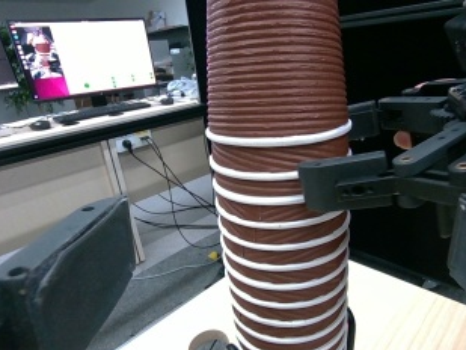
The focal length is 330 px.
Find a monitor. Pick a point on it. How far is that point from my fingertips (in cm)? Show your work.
Where the fingertips would meet: pixel (293, 203), depth ≈ 11.4 cm
Monitor: pixel (85, 56), depth ≈ 158.0 cm
Forward = object depth − fingertip depth = 158.0 − 11.4 = 146.6 cm
Right of the fingertips ≈ -88.5 cm
Down from the fingertips ≈ -61.6 cm
Straight-line distance = √(forward² + right² + down²) = √(146.6² + (-88.5)² + (-61.6)²) = 182.0 cm
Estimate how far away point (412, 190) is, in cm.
13.1
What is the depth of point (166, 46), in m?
5.076
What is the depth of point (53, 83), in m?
1.517
